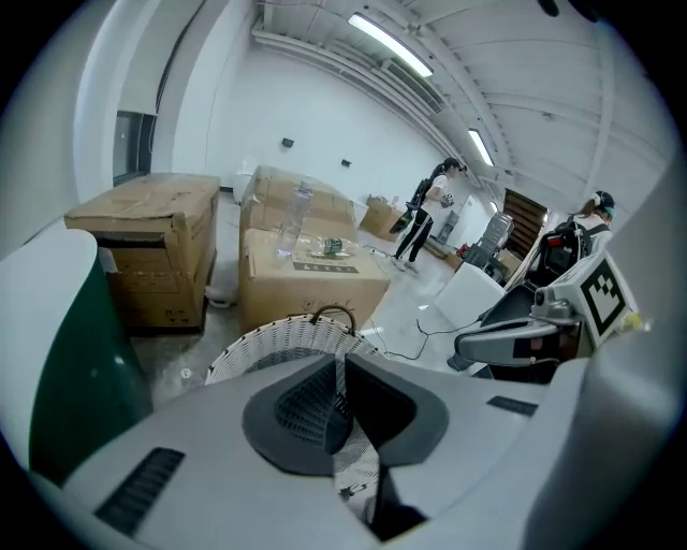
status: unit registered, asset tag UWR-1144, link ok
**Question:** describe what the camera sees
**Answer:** A fisheye view past a gripper shows cardboard boxes, a clear bottle, a woven basket and two people in a white room.

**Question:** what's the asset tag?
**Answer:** The asset tag is UWR-1144.

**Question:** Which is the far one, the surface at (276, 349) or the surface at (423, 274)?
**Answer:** The surface at (423, 274)

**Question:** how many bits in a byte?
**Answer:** Eight bits

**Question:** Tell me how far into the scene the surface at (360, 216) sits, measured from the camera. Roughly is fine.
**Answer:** 2.7 m

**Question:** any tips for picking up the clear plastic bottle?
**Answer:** Grip gently so it doesn't crush

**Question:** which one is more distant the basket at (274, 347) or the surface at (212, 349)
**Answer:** The surface at (212, 349)

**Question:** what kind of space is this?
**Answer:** White-walled indoor workspace or warehouse

